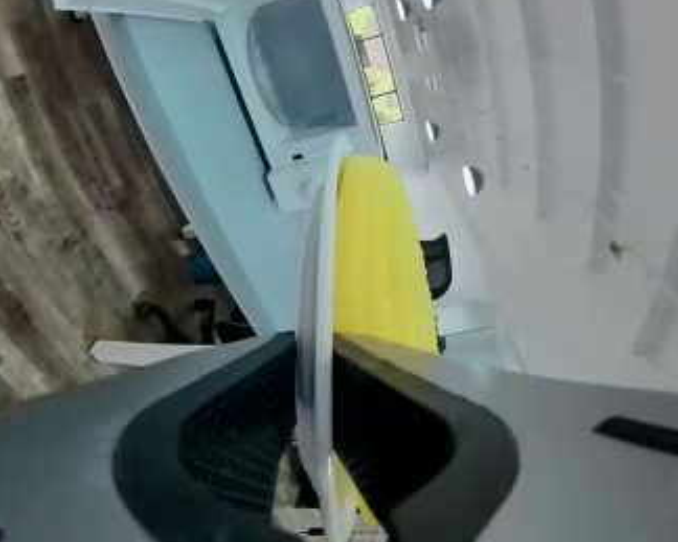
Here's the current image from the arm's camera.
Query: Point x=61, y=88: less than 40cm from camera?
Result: no
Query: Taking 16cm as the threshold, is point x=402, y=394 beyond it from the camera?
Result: no
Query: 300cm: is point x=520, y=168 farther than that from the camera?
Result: yes
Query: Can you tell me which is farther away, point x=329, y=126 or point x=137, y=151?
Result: point x=137, y=151
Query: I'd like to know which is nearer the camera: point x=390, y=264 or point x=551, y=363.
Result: point x=390, y=264
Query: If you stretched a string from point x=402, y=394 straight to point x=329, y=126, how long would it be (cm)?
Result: around 61.2cm
